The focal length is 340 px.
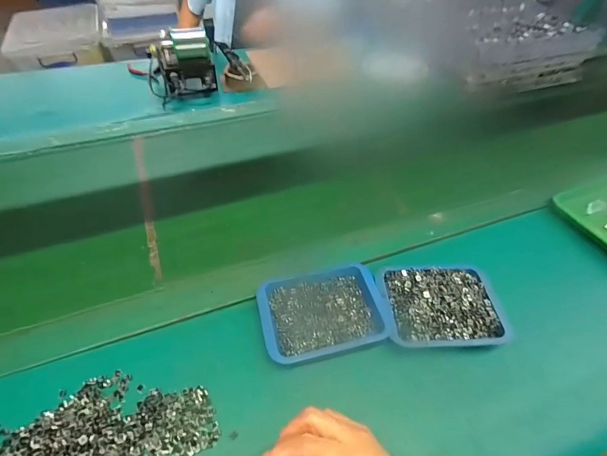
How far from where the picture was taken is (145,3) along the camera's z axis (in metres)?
1.811

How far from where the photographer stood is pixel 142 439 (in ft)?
1.150

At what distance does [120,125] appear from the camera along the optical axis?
0.704 metres

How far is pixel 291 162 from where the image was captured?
1.004 metres

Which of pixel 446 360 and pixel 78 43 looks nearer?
pixel 446 360

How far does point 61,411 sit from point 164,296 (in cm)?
17.7

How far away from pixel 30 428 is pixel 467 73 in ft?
3.347

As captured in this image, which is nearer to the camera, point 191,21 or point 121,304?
point 121,304

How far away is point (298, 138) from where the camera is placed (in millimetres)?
1052

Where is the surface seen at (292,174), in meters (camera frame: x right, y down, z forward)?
(-0.033, -0.158, 1.013)

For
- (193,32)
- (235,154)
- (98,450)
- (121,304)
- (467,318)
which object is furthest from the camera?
(235,154)

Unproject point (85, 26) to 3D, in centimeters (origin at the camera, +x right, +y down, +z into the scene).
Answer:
(-123.0, -113.9, 193.0)

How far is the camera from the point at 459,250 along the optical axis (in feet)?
2.274

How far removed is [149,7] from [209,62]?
4.801 ft

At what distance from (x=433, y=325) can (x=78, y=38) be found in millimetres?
2282

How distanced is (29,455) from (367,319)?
38.1 centimetres

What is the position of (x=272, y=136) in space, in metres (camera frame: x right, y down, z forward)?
(-0.096, -0.283, 1.060)

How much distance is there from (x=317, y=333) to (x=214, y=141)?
77.8 centimetres

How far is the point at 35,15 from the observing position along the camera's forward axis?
1.851 meters

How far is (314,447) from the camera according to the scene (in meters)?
0.263

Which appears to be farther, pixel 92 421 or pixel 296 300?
pixel 296 300

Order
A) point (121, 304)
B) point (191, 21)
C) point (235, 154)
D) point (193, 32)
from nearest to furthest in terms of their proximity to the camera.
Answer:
point (121, 304) < point (193, 32) < point (235, 154) < point (191, 21)

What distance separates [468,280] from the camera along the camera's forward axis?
1.544ft
